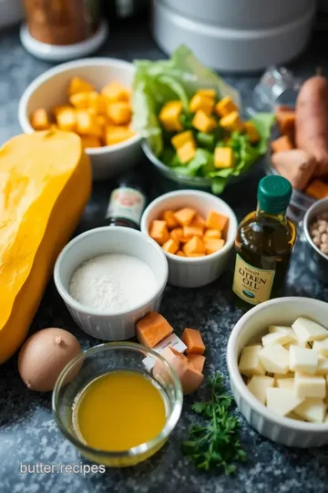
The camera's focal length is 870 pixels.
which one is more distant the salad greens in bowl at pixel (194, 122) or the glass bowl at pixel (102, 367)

The salad greens in bowl

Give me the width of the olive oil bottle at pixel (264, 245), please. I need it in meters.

Approx. 0.052 meters

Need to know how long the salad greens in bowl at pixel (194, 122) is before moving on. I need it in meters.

Approx. 0.171 meters

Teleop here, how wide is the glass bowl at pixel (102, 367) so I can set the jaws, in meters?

Approx. 0.109 meters

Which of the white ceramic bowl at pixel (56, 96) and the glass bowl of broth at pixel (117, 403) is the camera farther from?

The white ceramic bowl

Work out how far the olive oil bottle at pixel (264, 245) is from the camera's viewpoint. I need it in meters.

Approx. 0.790 meters

